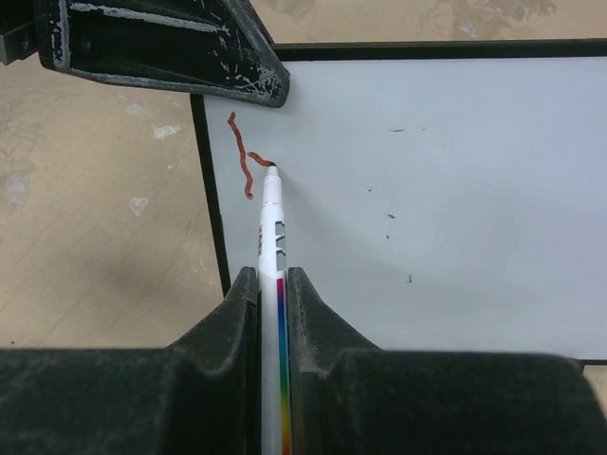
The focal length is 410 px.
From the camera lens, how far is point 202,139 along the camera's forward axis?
0.629ft

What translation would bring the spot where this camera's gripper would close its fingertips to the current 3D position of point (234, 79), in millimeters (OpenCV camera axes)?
(-16, -76, 12)

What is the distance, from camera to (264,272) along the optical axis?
13.9 cm

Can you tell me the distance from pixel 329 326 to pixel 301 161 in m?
0.12

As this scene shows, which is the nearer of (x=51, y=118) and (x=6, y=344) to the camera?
(x=6, y=344)

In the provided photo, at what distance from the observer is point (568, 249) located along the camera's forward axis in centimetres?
23.0

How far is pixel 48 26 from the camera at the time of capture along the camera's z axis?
0.13 meters

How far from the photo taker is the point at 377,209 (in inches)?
8.43

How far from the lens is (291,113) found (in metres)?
0.18

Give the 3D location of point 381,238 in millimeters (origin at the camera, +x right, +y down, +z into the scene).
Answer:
(42, 6, 225)

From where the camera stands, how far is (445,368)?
3.4cm

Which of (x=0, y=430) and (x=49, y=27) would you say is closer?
(x=0, y=430)

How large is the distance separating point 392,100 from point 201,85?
8.0 cm

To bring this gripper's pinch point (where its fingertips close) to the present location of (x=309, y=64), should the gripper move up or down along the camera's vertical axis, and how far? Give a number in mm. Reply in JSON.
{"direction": "up", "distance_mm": 83}

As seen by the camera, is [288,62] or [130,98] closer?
[288,62]

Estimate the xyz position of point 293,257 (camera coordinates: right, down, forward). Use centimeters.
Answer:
(-0.6, 1.7, 23.3)

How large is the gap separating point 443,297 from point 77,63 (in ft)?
0.73

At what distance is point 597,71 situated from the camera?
171 millimetres

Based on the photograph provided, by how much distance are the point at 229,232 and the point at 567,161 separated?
169 mm

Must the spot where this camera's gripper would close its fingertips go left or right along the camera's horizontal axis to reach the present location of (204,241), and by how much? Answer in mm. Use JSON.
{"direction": "left", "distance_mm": 71}

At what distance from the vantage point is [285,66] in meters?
0.17

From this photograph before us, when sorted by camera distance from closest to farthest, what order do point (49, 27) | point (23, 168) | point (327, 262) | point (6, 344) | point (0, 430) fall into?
point (0, 430)
point (49, 27)
point (327, 262)
point (6, 344)
point (23, 168)

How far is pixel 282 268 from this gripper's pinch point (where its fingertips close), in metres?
0.009

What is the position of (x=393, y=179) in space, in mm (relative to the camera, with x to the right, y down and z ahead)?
(43, -23, 203)

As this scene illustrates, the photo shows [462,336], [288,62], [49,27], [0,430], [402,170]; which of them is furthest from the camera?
[462,336]

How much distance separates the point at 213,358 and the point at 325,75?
0.14 meters

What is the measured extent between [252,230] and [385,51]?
111mm
